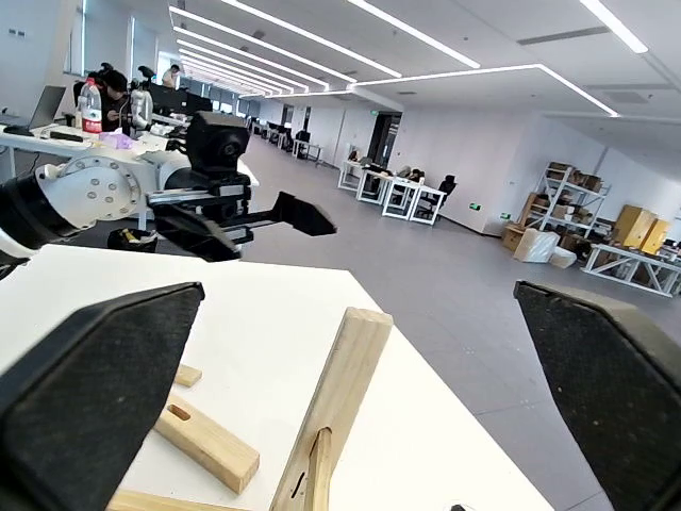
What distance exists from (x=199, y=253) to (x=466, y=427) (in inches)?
18.07

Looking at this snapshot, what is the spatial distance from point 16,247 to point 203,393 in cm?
25.5

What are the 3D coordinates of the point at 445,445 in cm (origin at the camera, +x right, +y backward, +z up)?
(12.8, -45.8, -24.7)

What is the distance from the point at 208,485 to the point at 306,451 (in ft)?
0.53

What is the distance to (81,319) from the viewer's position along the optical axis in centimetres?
6.1

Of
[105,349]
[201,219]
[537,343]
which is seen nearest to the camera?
[105,349]

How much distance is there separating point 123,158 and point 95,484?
0.32 meters

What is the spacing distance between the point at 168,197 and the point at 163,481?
0.27 metres

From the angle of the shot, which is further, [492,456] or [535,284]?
[492,456]

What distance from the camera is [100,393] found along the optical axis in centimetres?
6.2

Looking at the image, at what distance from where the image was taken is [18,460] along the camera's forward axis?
0.05m

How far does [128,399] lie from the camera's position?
70 mm

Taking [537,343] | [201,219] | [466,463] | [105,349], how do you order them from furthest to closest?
1. [466,463]
2. [201,219]
3. [537,343]
4. [105,349]

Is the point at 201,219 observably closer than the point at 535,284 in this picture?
No

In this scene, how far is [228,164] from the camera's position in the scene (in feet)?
0.99

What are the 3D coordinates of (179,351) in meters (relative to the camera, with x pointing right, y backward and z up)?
(-0.048, -0.089, -0.022)

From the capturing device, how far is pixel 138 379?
73 millimetres

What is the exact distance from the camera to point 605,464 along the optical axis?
0.200 feet

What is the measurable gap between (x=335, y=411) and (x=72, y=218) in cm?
28.9

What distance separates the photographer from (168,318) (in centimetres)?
8.2

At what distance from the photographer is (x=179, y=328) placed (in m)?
0.09

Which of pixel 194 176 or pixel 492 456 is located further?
pixel 492 456

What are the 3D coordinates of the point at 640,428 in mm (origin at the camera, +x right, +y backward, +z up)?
(52, -58, -29)
